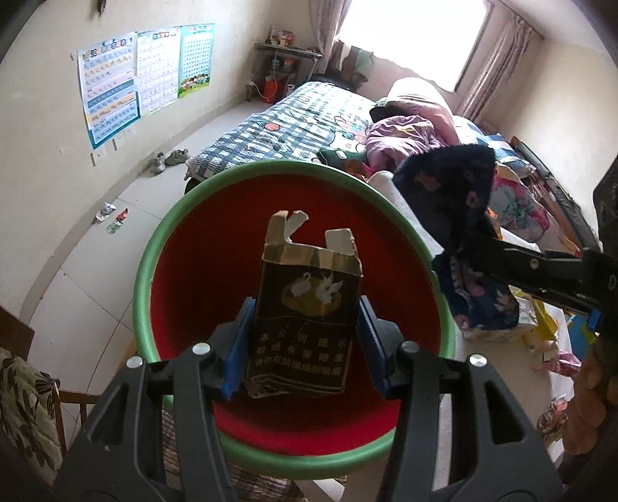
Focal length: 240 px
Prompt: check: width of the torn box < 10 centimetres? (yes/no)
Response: Yes.

